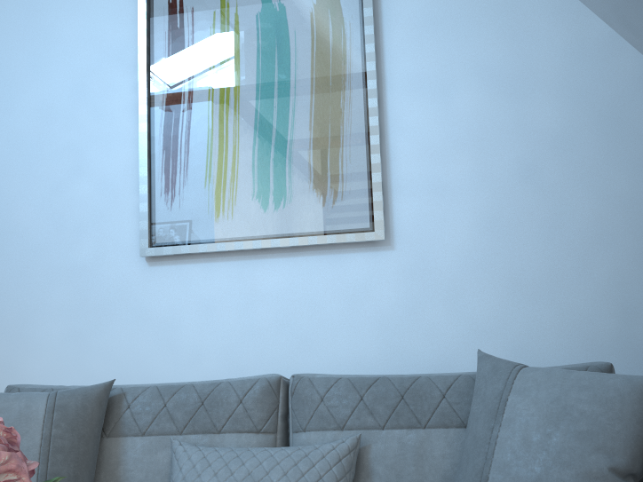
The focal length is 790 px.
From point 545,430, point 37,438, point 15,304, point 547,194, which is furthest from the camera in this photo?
point 15,304

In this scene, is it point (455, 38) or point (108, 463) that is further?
point (455, 38)

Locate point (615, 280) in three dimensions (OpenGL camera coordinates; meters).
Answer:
(1.03, -0.14, -2.75)

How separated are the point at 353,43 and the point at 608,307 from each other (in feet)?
4.45

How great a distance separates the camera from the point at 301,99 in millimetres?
3043

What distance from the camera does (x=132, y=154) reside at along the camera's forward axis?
126 inches

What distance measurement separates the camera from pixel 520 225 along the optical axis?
2.84 m

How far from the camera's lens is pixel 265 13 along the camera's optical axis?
3120mm

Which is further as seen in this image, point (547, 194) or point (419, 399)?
point (547, 194)

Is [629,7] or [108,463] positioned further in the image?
[629,7]

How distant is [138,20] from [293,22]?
652 mm

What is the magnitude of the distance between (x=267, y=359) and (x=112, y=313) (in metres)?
0.66

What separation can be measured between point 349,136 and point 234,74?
54cm

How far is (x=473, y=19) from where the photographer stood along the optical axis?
298 centimetres

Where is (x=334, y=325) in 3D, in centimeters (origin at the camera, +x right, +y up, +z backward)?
(5, -31, -293)

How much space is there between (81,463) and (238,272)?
1.04 metres

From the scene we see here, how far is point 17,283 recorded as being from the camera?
323cm

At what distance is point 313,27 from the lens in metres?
3.07

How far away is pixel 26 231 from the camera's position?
3252 millimetres

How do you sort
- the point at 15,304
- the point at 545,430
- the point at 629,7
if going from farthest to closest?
1. the point at 15,304
2. the point at 629,7
3. the point at 545,430

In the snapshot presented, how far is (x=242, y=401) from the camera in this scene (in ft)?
7.59

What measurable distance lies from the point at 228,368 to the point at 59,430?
884mm

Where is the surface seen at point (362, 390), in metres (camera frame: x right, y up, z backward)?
(0.12, -0.43, -2.26)
